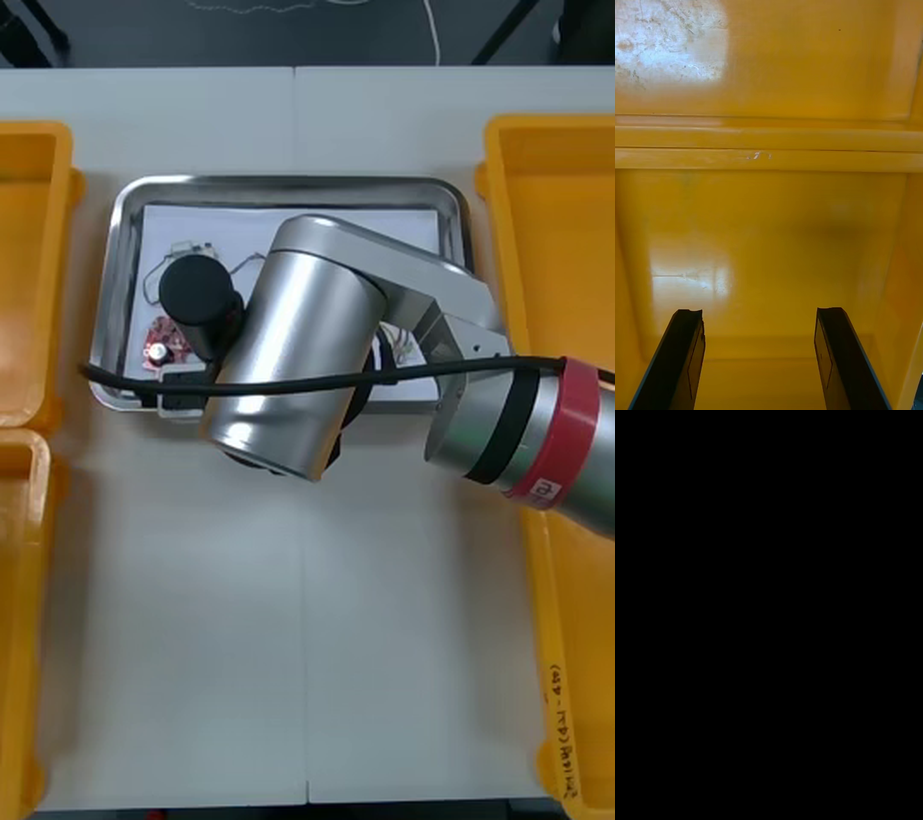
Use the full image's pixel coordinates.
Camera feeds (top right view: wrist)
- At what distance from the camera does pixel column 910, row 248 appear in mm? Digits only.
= 254
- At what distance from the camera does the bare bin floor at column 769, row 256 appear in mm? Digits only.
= 280
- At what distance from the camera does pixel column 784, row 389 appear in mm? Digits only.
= 302
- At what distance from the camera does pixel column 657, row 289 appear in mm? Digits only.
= 290
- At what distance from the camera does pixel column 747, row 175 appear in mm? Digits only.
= 249
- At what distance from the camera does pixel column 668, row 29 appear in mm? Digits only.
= 207
